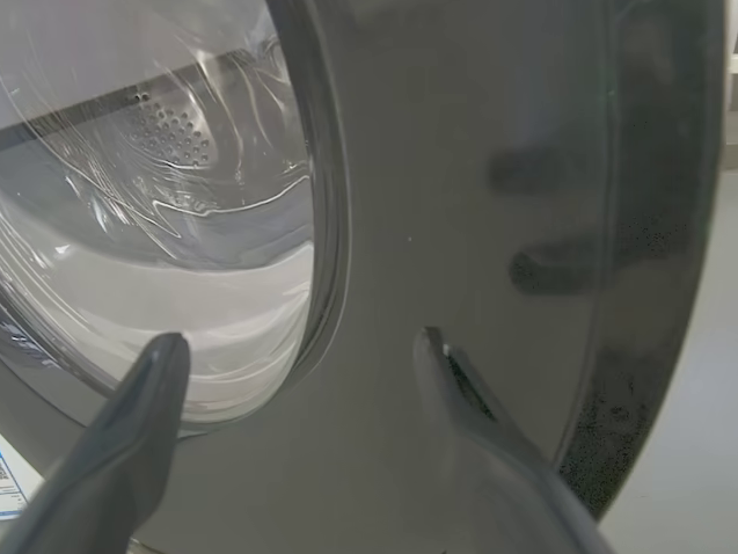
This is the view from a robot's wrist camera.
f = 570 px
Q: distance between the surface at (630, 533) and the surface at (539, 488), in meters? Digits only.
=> 0.621
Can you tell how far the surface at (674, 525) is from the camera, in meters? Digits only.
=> 0.613
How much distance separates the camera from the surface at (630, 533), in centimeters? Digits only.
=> 60.2
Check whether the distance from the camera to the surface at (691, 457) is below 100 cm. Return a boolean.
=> True
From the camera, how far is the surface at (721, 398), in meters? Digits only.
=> 0.767
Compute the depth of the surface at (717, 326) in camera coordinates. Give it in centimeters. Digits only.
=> 89.4
